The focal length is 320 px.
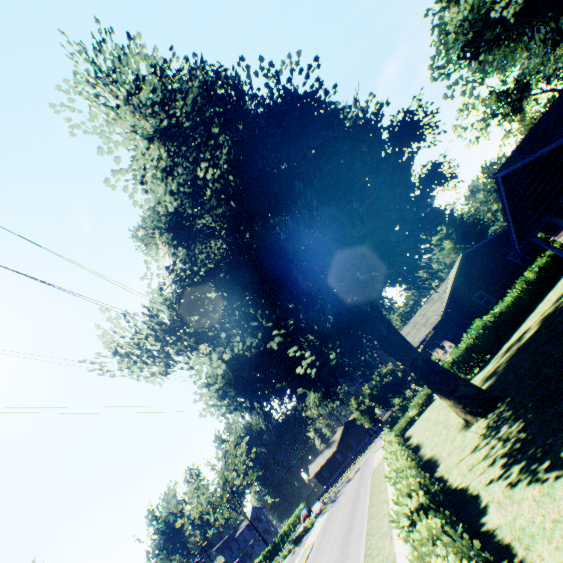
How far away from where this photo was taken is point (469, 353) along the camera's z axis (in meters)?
25.7

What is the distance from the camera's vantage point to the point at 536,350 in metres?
16.3

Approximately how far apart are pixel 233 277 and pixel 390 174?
52.0ft

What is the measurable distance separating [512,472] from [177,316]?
11744 mm

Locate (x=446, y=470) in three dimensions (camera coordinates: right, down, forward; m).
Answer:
(7.30, 8.40, 14.27)

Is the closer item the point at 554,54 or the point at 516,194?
the point at 516,194

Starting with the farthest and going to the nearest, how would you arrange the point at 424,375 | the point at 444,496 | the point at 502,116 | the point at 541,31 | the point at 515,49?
the point at 502,116 > the point at 515,49 > the point at 541,31 > the point at 424,375 > the point at 444,496

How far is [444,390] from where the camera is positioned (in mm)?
16573

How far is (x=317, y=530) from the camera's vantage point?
36.1m

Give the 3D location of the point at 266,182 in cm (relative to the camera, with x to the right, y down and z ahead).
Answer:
(-61, -379, 1238)

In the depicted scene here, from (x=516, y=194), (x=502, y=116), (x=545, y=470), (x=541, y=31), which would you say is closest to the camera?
(x=545, y=470)

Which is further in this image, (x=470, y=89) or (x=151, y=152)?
(x=470, y=89)

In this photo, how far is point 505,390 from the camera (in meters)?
15.7

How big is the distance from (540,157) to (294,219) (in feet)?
28.0

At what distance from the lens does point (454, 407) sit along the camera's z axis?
16438 millimetres

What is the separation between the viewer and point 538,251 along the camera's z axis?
30022 mm

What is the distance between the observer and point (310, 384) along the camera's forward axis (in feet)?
45.5

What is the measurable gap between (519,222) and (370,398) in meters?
38.6

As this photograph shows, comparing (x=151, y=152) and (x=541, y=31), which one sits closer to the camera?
(x=151, y=152)

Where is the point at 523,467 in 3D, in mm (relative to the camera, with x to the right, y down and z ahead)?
(6727, 5193, 9059)

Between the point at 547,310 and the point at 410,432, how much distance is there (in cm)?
1734

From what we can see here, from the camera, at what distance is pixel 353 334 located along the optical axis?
1270cm

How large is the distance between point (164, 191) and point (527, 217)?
15.1 metres
